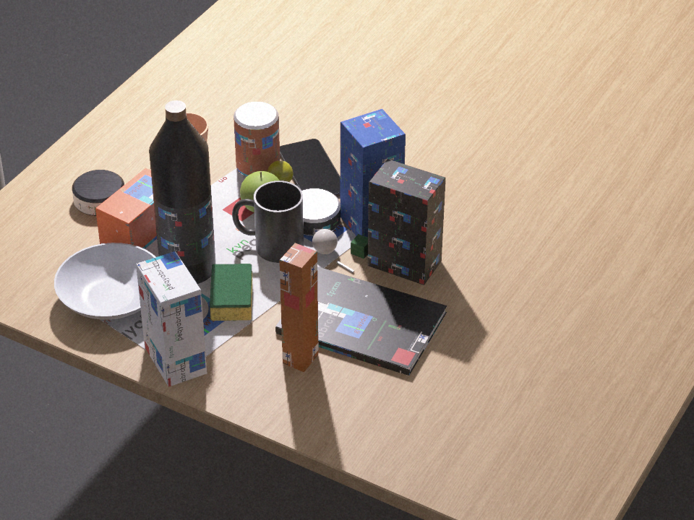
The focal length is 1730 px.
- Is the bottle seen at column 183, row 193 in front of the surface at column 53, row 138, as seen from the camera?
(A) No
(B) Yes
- (B)
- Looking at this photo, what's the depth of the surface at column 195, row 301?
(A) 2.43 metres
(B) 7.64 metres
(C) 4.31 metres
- (A)
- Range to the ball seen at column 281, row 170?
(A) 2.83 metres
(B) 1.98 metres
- (A)
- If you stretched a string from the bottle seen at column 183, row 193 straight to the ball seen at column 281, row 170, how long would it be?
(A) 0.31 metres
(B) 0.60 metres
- (A)
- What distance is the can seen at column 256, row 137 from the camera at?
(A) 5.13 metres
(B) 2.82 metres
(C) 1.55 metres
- (B)
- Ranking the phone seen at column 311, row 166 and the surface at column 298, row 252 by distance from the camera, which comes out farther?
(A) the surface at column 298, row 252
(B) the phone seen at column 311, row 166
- (B)
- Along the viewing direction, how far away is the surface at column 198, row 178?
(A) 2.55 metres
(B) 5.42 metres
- (A)
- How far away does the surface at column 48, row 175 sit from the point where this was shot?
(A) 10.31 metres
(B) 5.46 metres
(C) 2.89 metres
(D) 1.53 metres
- (C)
